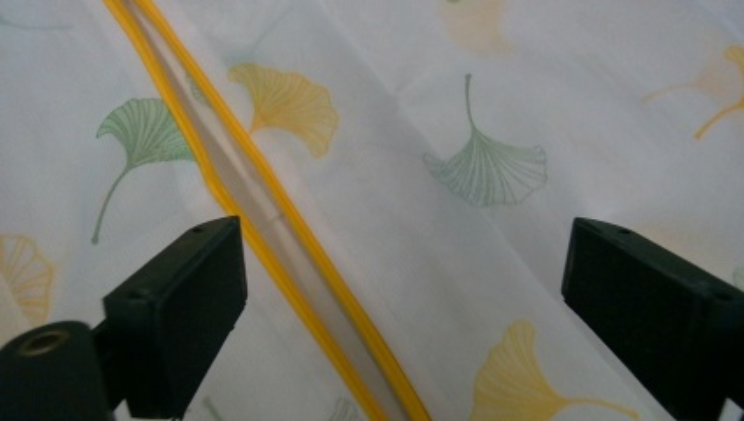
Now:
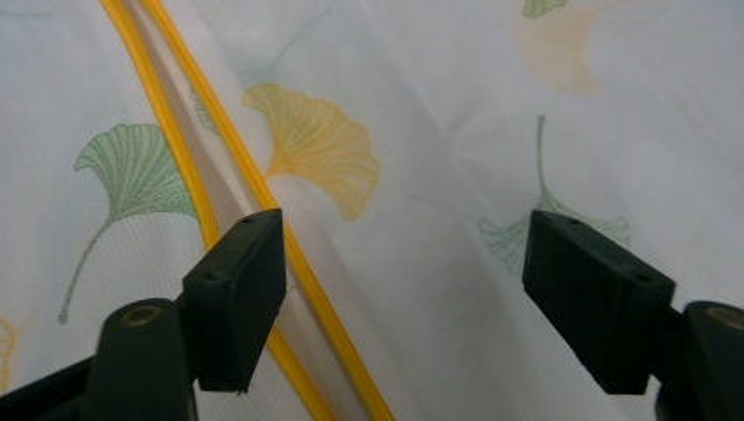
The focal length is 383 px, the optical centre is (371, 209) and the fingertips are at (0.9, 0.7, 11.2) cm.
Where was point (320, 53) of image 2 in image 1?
[287, 39]
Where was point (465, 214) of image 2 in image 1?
[412, 152]
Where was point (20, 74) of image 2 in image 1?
[49, 70]
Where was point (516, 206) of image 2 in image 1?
[453, 143]
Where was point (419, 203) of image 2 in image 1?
[374, 145]
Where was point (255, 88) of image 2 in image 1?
[237, 67]
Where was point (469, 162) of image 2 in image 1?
[412, 112]
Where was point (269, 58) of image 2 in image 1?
[248, 47]
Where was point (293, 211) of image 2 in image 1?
[273, 155]
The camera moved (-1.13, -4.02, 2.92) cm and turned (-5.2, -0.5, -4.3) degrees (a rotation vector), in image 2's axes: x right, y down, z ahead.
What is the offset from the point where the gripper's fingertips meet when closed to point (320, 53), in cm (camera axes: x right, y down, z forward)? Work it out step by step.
In image 1: (287, 39)
Lens distortion: small
With the camera's turn undone = (287, 39) rotated by (5.2, 0.5, 4.3) degrees = (302, -10)
Parallax in y = -10 - 53 = -63 px
Pixels from centre = -10 - 209 = -219 px
Depth = (focal length * move down - pixels from centre * move ahead) / parallax = (383 * (-4.02) - (-219) * 2.92) / (-63) = (-1539.66 - (-639.48)) / (-63) = -900.18 / (-63) = 14.3 cm
Right of the camera = (x - centre x) * depth / focal length = (320 - 371) * 14.3 / 383 = -1.9 cm
Down from the camera = (y - centre y) * depth / focal length = (53 - 209) * 14.3 / 383 = -5.8 cm
Offset = (right, down, depth) - fingertips = (-1.9, -5.8, 14.3) - (0.9, 0.7, 11.2) = (-2.8, -6.5, 3.1) cm
Would closing now pinch that exact spot? no
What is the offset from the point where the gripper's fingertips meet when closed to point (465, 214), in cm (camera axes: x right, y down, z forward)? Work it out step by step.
In image 1: (412, 152)
Lens distortion: small
With the camera's turn undone = (412, 152) rotated by (5.2, 0.5, 4.3) degrees = (422, 119)
Parallax in y = 119 - 214 = -95 px
Pixels from centre = 119 - 209 = -90 px
Depth = (focal length * move down - pixels from centre * move ahead) / parallax = (383 * (-4.02) - (-90) * 2.92) / (-95) = (-1539.66 - (-262.8)) / (-95) = -1276.86 / (-95) = 13.4 cm
Right of the camera = (x - centre x) * depth / focal length = (465 - 371) * 13.4 / 383 = 3.3 cm
Down from the camera = (y - centre y) * depth / focal length = (214 - 209) * 13.4 / 383 = 0.2 cm
Offset = (right, down, depth) - fingertips = (3.3, 0.2, 13.4) - (0.9, 0.7, 11.2) = (2.4, -0.5, 2.2) cm
Would closing now pinch that exact spot? no
